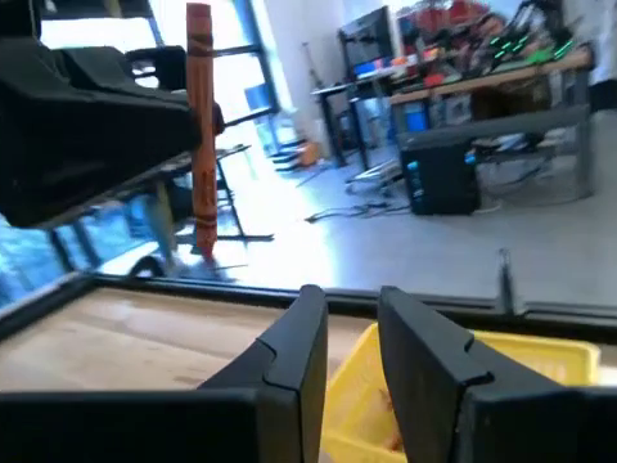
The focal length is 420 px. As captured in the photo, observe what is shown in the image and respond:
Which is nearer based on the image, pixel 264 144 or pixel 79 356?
pixel 79 356

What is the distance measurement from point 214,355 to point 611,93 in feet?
15.748

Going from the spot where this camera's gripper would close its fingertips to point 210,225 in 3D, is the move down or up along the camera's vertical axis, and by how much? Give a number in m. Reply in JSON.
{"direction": "up", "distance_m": 0.021}

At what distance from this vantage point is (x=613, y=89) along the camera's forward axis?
3.885m

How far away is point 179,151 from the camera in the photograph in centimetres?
14.4

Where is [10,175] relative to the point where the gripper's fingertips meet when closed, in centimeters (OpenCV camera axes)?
(-11.6, -3.8, 3.6)

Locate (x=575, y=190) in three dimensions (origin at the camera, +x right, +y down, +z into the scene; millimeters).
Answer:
(1745, -265, 2672)

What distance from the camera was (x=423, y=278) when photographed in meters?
2.190

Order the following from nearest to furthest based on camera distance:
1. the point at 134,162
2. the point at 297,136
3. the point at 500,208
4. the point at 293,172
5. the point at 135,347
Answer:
the point at 134,162 → the point at 135,347 → the point at 500,208 → the point at 293,172 → the point at 297,136

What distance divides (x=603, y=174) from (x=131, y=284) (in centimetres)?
316.3

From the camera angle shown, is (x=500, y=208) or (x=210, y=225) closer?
(x=210, y=225)

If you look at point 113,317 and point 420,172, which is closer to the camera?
point 113,317

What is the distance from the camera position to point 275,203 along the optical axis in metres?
4.414

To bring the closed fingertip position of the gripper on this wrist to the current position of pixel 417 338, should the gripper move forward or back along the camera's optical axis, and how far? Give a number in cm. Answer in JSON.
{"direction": "back", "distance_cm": 3.4}

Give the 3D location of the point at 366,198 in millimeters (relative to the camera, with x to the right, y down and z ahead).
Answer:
(532, -297, 3781)

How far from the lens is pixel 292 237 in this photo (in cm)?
337.0

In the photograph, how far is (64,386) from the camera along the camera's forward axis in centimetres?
48.8

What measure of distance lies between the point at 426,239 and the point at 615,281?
3.513 ft

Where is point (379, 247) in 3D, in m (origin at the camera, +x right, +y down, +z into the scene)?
(0.466, 0.104, 2.714)

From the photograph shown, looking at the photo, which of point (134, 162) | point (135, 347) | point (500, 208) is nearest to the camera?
point (134, 162)

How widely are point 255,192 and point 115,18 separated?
7.579ft

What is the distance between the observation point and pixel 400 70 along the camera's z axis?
3313 millimetres

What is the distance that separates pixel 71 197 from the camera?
157 millimetres

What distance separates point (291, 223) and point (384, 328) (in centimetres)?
363.0

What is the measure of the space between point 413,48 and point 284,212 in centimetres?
181.1

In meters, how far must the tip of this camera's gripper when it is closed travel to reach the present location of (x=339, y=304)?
0.365

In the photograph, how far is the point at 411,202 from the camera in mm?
3084
